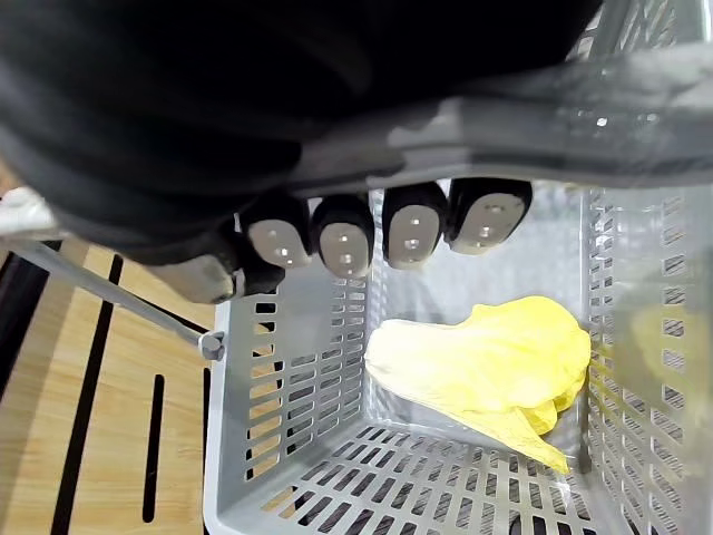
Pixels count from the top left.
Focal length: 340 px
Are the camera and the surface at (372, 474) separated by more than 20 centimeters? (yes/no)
yes
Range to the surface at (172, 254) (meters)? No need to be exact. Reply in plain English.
The range from the camera to the surface at (172, 254) is 0.07 meters.
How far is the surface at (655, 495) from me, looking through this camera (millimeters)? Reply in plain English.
From the viewpoint of this photo, the surface at (655, 495) is 141 millimeters away.
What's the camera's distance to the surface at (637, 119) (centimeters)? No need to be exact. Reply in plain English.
Seen from the camera, the surface at (637, 119) lies at a depth of 5 centimeters.
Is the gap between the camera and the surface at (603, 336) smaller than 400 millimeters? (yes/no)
yes
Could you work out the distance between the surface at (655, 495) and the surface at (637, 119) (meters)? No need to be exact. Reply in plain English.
A string stretched from the surface at (655, 495) to the surface at (637, 119) would measure 0.17 meters.
